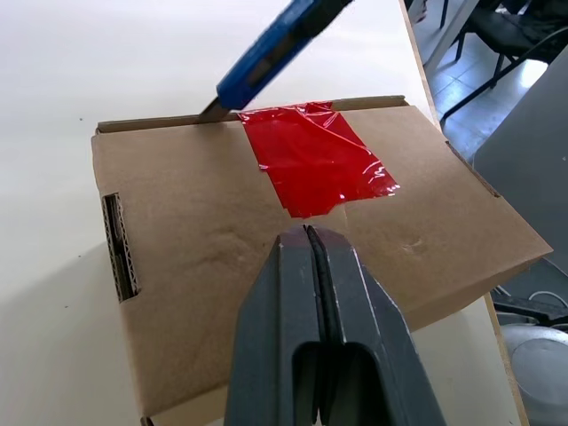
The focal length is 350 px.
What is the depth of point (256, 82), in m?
0.14
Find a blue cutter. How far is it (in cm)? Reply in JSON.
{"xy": [304, 18], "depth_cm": 12.3}
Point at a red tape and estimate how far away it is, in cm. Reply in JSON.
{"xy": [320, 168], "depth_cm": 13.9}
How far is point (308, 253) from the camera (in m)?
0.08
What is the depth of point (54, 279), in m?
0.15
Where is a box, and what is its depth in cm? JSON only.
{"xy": [193, 213], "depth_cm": 11.3}
